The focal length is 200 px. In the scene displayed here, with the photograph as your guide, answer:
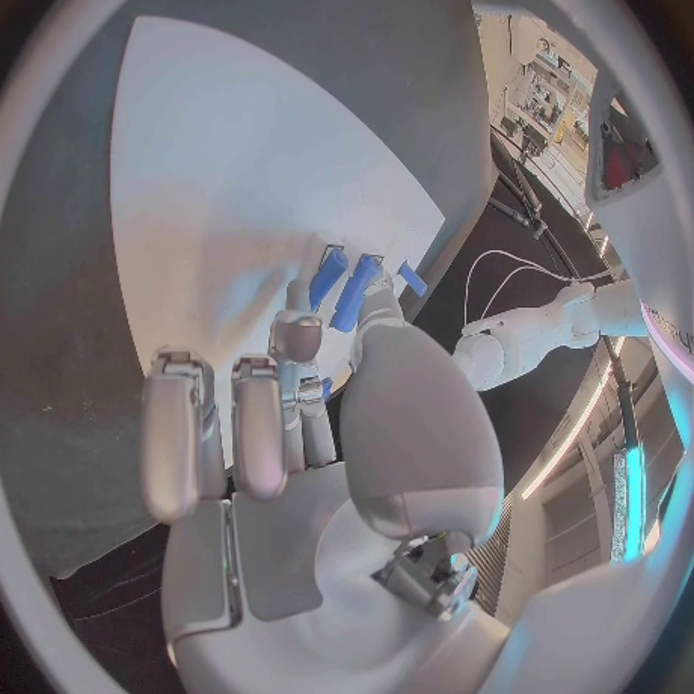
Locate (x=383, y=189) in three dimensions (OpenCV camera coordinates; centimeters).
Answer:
(3.1, -10.4, 14.8)

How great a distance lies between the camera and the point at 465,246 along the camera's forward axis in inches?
24.65

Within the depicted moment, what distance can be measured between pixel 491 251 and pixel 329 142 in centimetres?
72.3

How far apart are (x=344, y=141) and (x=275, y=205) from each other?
51 millimetres

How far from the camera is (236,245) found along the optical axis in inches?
3.59

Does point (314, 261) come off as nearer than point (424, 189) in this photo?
Yes

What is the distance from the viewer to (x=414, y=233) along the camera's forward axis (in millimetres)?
243

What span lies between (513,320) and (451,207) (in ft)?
0.736

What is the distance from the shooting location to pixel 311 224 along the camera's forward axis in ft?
0.395

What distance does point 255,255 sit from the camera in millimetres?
104

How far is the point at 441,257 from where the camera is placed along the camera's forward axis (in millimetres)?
457

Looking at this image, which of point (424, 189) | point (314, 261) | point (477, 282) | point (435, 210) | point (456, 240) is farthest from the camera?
point (477, 282)

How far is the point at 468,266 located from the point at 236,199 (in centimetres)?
76.0

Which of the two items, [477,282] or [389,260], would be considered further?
[477,282]

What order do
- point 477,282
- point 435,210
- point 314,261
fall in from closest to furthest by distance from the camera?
point 314,261, point 435,210, point 477,282

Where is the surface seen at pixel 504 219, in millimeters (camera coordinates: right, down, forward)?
(555, -354, 540)

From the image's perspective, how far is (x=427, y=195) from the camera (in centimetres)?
20.9

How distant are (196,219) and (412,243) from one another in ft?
0.843

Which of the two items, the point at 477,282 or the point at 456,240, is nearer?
the point at 456,240

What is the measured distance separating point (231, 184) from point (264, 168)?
17 millimetres

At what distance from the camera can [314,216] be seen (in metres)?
0.118

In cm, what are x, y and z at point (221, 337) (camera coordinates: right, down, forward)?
(-8.4, -0.5, 12.0)

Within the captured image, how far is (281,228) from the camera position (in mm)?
106
